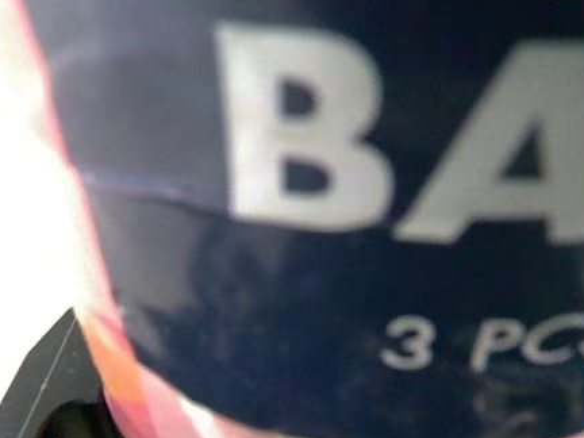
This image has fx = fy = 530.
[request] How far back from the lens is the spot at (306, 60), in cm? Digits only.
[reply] 3.6
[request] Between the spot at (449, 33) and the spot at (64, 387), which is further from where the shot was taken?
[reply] spot at (64, 387)
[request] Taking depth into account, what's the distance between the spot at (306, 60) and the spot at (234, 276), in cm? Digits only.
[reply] 2.0
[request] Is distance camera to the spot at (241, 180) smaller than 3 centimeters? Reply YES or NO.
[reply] NO
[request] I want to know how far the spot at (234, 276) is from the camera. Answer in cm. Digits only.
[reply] 4.7
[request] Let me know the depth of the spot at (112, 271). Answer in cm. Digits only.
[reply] 5.2
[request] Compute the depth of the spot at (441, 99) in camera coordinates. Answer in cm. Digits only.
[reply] 3.6
